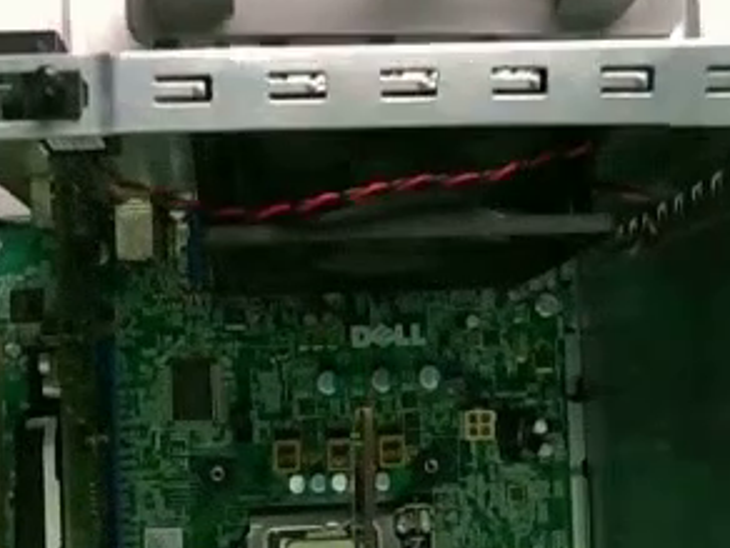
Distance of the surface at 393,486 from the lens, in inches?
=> Roughly 13.6 inches from the viewpoint.
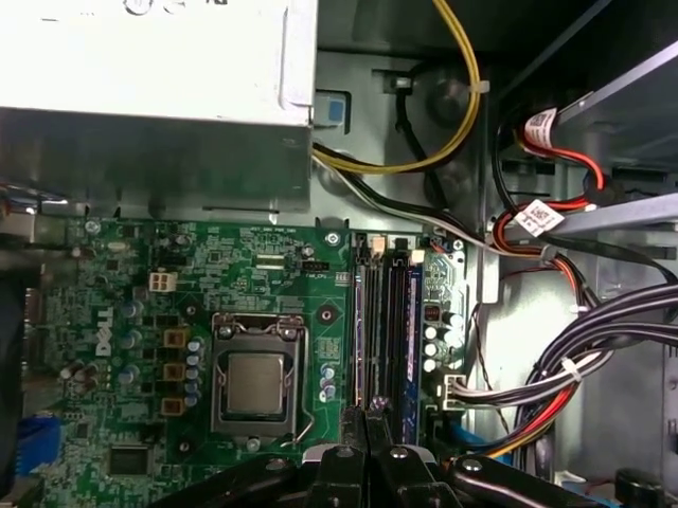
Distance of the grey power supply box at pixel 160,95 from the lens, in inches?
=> Roughly 3.7 inches from the viewpoint.
